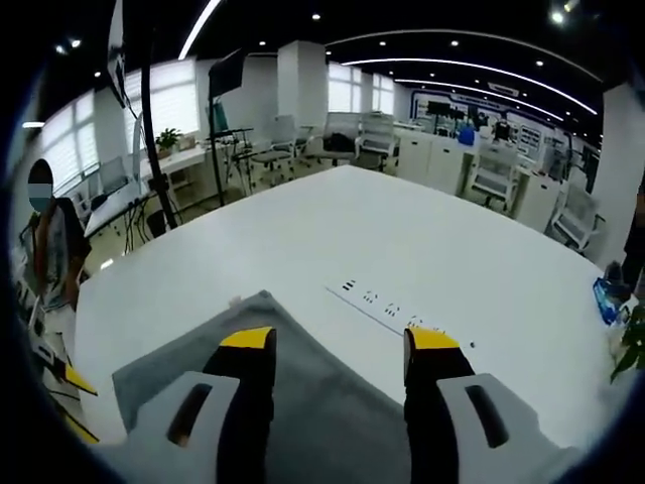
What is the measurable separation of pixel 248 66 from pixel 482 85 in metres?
6.067

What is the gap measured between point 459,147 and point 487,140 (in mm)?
428

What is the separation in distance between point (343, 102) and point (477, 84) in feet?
13.257

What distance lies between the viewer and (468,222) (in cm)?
54.4

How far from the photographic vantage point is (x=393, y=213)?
0.578 m

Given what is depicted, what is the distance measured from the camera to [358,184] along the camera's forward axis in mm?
767

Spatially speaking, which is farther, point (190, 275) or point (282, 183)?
point (282, 183)

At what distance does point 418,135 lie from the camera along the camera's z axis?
243.1cm

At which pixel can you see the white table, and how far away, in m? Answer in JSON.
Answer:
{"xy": [403, 251], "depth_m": 0.435}

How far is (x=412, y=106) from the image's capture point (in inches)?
223.92

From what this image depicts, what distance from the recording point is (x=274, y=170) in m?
3.372

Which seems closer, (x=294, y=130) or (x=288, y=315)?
(x=288, y=315)

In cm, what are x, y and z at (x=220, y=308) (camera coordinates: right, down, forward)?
(-18.8, 12.0, 30.4)

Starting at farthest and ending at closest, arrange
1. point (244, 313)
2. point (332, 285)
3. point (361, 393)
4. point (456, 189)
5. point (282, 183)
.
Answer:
point (282, 183) → point (456, 189) → point (332, 285) → point (244, 313) → point (361, 393)

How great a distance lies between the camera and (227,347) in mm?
79

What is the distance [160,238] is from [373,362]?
0.609 metres

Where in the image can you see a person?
[46,242]

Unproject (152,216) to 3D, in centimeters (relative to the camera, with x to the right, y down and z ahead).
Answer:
(-188.2, -20.7, 161.4)

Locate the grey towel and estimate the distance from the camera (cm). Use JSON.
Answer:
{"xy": [312, 403], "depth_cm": 19.1}

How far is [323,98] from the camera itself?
12.614ft
